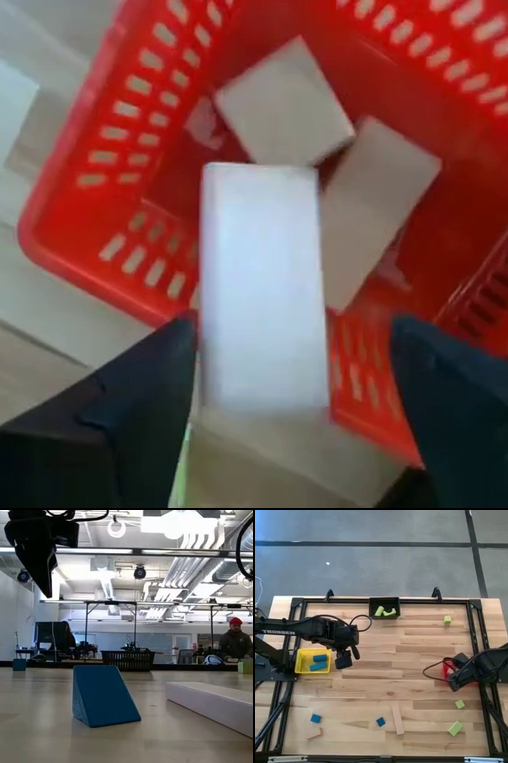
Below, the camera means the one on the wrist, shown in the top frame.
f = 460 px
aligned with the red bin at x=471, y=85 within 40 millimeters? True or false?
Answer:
False
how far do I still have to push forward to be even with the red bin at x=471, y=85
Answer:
5.8 centimeters
